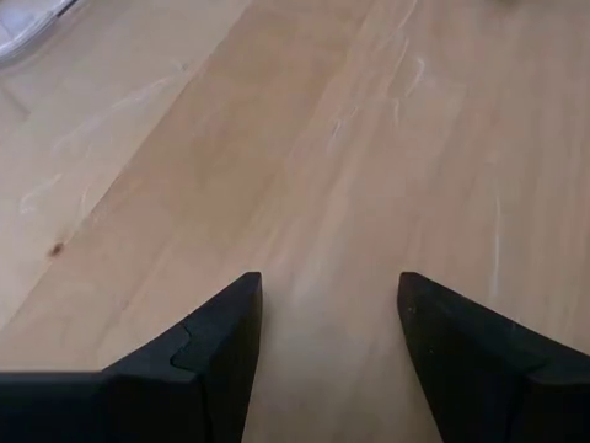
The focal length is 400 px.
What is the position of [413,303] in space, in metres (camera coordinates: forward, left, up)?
(0.093, -0.028, -0.019)

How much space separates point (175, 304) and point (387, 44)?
0.12 m

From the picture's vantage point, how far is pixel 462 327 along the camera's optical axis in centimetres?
7.2

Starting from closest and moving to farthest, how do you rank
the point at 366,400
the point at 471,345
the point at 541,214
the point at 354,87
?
the point at 471,345 < the point at 366,400 < the point at 541,214 < the point at 354,87

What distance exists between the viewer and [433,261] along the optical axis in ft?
0.37

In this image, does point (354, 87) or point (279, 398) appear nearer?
point (279, 398)

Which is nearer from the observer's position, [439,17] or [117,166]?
[117,166]

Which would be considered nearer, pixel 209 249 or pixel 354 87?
pixel 209 249

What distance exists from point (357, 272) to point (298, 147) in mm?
47

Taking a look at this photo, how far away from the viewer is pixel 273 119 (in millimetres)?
138

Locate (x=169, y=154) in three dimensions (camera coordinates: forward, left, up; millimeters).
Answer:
(133, 42, 22)

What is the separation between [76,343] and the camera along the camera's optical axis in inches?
4.17

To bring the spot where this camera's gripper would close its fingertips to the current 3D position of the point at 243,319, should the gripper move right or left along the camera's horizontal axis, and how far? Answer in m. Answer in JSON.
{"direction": "left", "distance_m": 0.020}

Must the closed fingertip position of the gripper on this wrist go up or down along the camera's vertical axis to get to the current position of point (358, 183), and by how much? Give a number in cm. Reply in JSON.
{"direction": "up", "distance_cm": 3.2}

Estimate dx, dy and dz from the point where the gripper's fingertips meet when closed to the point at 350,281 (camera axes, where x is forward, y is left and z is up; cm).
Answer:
(0.2, -0.7, 0.4)

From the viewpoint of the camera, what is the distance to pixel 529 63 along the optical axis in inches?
5.72

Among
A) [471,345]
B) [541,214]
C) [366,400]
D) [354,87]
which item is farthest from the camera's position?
[354,87]

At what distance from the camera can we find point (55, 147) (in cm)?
13.5

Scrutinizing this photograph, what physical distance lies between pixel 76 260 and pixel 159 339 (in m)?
0.06

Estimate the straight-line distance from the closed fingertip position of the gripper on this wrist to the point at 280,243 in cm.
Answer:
2.1

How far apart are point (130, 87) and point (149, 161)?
1.38 inches

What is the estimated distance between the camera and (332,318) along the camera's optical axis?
0.11 meters

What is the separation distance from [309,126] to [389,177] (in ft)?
0.11

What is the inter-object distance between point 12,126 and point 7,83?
0.02 m

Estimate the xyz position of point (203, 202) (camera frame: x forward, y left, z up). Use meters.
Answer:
(0.124, 0.029, 0.006)

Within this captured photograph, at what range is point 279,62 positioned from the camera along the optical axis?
0.15 meters

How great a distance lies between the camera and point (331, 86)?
5.64 inches
